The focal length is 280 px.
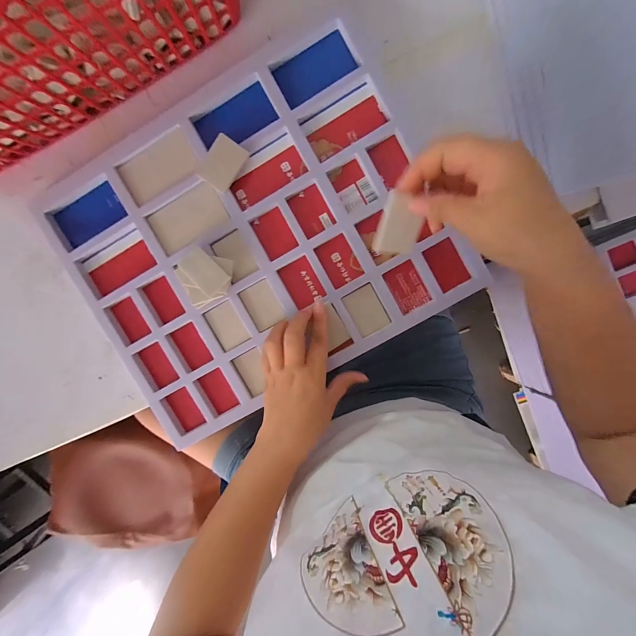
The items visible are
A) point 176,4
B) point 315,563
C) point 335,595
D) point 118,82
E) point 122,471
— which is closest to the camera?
point 335,595

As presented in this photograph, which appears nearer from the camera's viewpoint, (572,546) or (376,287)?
(572,546)

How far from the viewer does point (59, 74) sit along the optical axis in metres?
0.266

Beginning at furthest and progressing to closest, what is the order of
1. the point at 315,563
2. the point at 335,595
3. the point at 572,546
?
the point at 315,563, the point at 335,595, the point at 572,546

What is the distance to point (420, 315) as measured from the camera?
12.60 inches

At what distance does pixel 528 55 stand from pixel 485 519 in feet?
1.436

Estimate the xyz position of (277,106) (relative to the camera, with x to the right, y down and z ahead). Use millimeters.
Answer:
(-45, -234, 310)

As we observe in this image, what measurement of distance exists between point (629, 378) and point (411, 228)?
22.2cm

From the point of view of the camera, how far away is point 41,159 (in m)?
0.348

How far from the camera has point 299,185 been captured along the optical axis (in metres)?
0.316

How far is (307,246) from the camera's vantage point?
1.048 ft

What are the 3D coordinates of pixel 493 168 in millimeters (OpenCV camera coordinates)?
(118, -100, 188)

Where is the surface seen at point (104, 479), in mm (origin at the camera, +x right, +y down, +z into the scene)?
(-481, 365, 630)

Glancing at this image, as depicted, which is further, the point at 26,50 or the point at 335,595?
the point at 26,50

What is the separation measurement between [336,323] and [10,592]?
8.479 ft

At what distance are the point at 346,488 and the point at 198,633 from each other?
171 mm

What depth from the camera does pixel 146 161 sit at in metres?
0.319

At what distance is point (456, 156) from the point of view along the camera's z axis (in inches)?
7.81

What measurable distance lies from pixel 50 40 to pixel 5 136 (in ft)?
0.425

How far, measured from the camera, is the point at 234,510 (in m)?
0.279

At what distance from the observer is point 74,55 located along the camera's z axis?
0.867ft

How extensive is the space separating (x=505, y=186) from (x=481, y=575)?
23.3 cm

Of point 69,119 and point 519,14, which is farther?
point 69,119
